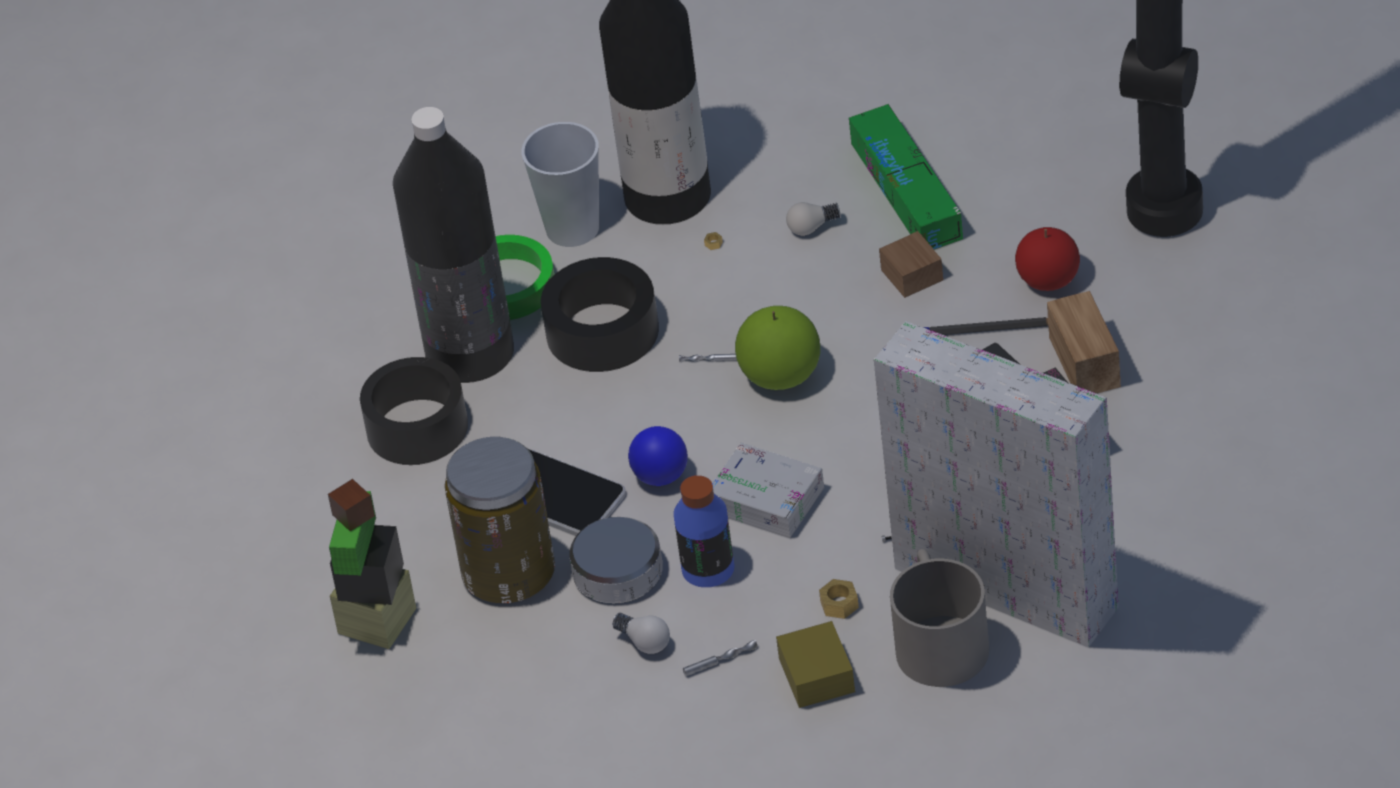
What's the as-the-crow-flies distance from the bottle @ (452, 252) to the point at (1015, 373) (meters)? 0.62 meters
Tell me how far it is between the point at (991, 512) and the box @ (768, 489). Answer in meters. 0.28 meters
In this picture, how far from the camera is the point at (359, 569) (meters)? 4.69 meters
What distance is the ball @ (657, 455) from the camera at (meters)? 4.85 meters
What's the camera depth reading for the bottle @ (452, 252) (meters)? 4.89 meters
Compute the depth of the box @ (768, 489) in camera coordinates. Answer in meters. 4.83 meters
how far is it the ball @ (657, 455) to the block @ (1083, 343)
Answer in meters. 0.42 meters
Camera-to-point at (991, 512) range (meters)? 4.64 meters
